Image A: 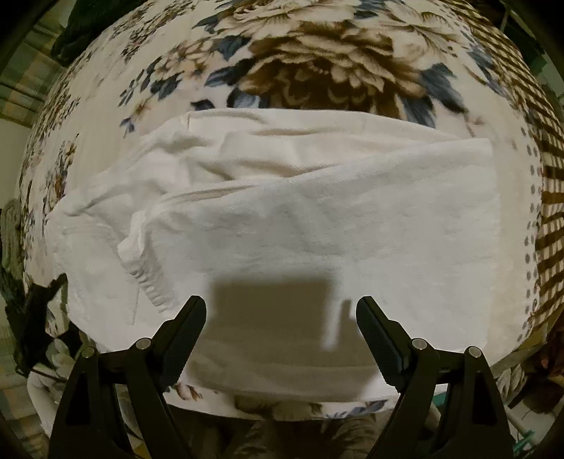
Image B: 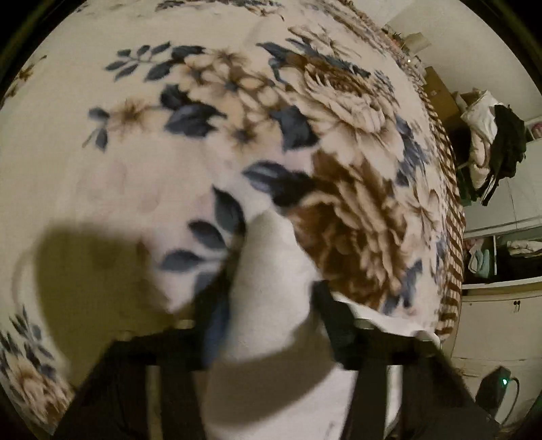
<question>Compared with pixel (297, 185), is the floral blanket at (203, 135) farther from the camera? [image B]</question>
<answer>no</answer>
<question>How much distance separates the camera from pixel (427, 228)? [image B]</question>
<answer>0.225m</answer>
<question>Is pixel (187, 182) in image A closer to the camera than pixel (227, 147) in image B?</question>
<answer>no</answer>
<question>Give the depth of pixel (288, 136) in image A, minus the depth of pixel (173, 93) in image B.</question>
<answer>0.038m</answer>
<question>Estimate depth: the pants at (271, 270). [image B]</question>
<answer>0.108m</answer>
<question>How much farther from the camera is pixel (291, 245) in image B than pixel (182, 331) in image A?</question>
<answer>0.047m</answer>
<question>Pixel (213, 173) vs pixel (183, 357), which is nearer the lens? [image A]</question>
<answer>pixel (183, 357)</answer>
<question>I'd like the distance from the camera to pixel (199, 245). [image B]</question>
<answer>0.110m</answer>
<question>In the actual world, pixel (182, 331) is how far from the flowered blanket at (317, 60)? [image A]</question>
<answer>0.221m</answer>
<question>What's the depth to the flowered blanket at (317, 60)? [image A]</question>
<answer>0.144m</answer>
